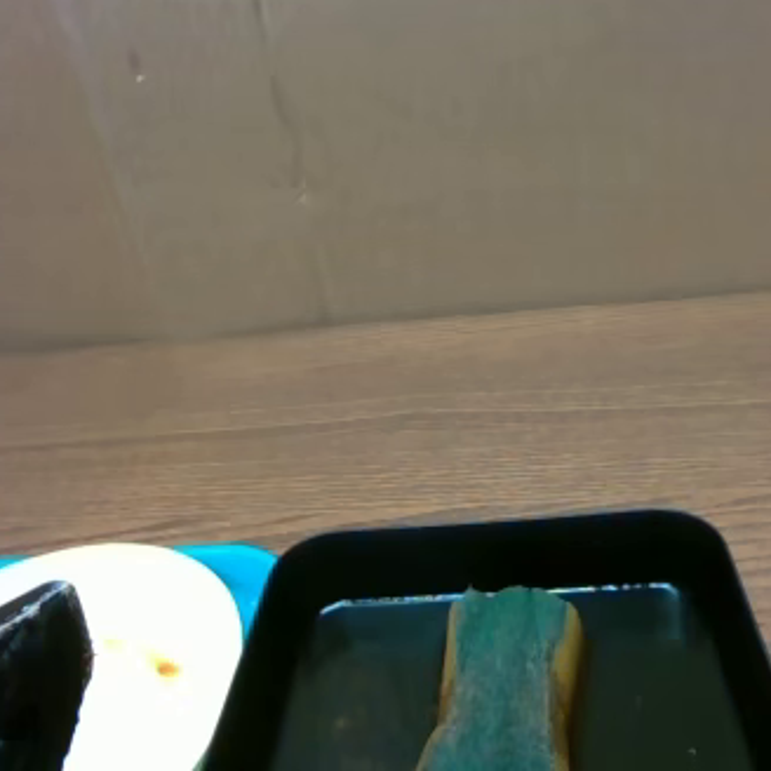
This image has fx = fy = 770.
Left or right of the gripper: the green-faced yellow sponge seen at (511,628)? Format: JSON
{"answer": "right"}
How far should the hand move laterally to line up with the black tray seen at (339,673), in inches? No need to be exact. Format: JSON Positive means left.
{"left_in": 2}
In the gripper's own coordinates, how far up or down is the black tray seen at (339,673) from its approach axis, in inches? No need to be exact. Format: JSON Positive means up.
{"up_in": -7}
